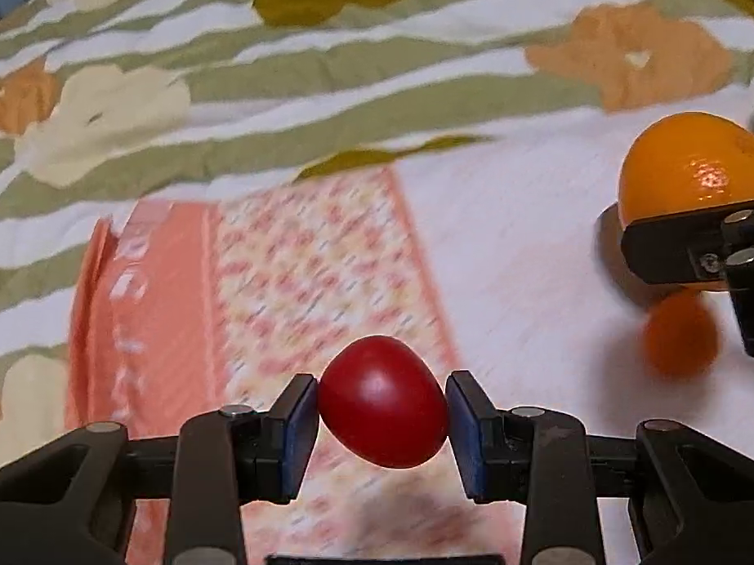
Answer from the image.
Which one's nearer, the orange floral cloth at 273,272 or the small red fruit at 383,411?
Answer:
small red fruit
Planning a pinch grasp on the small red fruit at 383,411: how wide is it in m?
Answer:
0.035
